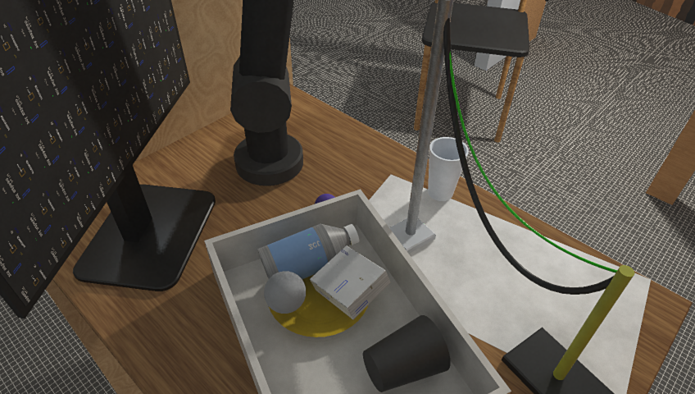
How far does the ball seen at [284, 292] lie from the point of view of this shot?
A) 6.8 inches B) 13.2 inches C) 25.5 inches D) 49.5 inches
C
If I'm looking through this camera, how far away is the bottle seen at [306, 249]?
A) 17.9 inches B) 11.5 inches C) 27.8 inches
C
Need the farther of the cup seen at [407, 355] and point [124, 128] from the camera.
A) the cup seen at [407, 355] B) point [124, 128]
B
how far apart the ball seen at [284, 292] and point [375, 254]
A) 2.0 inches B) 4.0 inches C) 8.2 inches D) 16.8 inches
C
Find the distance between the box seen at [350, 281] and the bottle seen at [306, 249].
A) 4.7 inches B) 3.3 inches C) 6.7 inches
B
